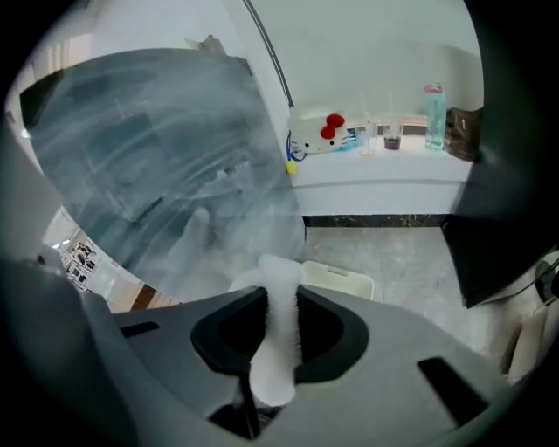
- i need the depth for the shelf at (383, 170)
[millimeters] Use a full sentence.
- In this image, the depth of the shelf at (383, 170) is roughly 421 mm.
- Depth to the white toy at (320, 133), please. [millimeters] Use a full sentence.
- The white toy at (320, 133) lies at roughly 434 mm from the camera.
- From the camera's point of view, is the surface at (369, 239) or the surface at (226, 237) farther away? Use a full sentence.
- For the surface at (226, 237) versus the surface at (369, 239), the deeper object is the surface at (369, 239).
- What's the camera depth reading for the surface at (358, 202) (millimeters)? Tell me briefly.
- The surface at (358, 202) is at a depth of 565 mm.
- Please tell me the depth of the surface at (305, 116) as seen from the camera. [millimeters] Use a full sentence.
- From the viewpoint of this photo, the surface at (305, 116) is 430 mm away.
